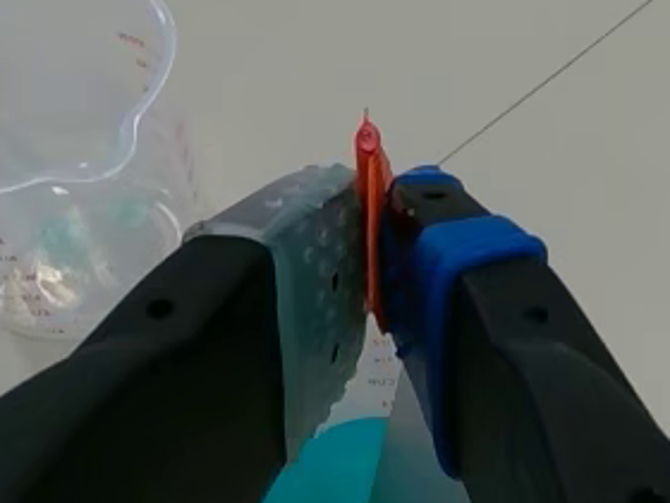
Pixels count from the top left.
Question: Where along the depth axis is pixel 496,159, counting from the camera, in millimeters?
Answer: It's roughly 338 mm from the lens.

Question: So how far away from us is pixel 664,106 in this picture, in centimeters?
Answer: The camera is 34.4 cm from pixel 664,106.

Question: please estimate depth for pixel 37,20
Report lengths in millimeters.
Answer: 302 mm or so.

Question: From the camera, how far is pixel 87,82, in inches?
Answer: Roughly 11.8 in from the viewpoint.

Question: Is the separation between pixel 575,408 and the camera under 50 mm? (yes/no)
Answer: No.

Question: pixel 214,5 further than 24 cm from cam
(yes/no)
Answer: Yes.

